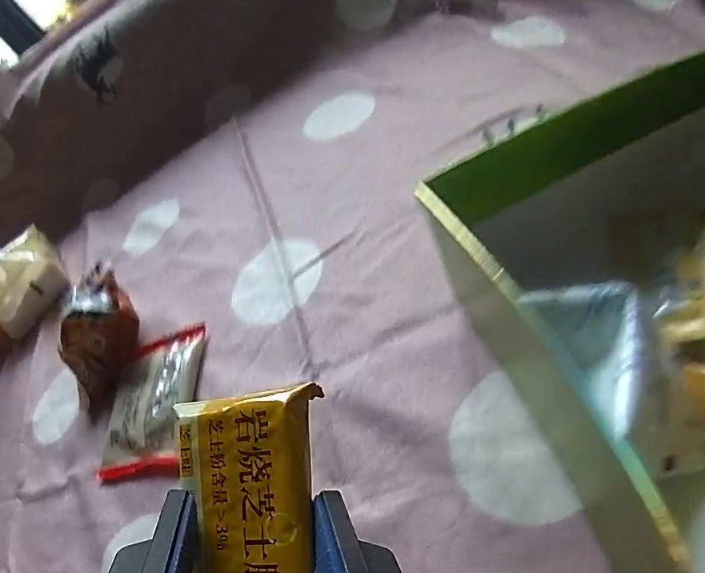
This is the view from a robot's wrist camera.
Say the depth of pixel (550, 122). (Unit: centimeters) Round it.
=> 19 centimeters
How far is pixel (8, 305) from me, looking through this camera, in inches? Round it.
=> 16 inches
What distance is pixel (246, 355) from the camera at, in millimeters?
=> 277 millimeters
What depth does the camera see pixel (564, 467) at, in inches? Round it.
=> 6 inches
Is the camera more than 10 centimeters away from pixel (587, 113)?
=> yes
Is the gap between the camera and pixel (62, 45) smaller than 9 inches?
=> no
